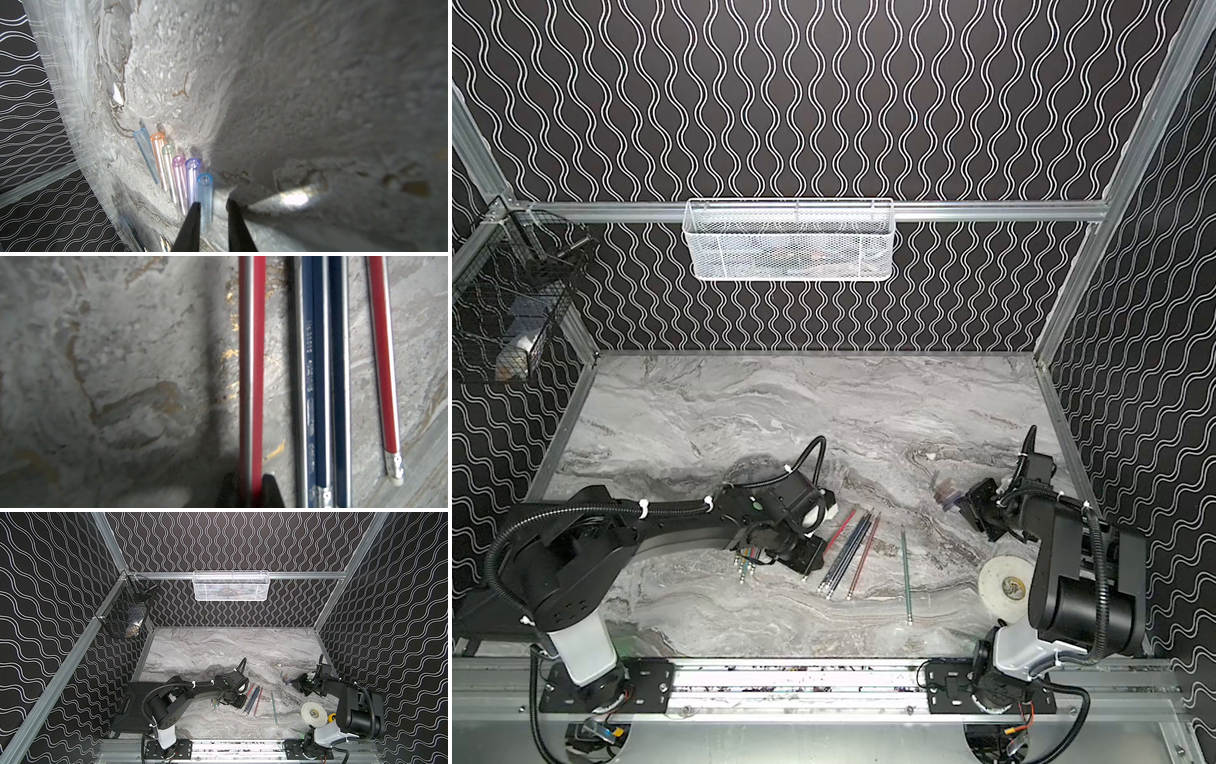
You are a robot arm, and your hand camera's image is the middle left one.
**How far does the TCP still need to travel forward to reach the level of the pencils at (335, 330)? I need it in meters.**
Around 0.029 m to go.

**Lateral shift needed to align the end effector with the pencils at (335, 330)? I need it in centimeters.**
My estimate is 3.2 cm right.

